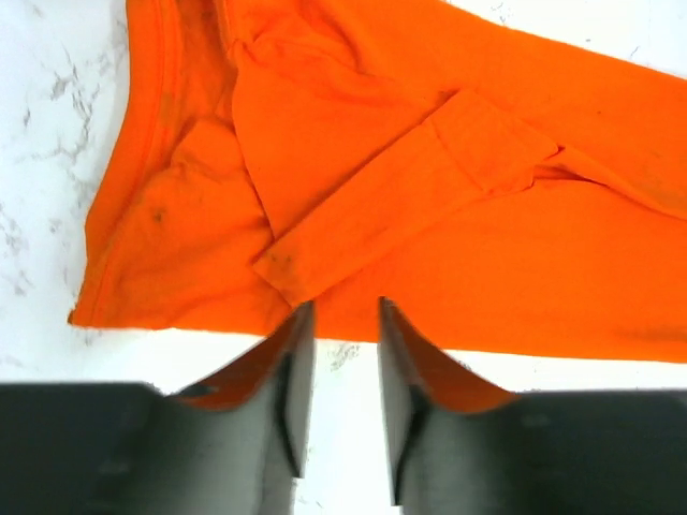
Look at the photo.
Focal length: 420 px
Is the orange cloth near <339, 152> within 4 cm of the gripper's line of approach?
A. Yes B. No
A
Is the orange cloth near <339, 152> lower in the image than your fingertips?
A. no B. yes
A
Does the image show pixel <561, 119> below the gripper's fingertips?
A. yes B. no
B
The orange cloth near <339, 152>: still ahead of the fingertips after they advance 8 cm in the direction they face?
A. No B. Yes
B
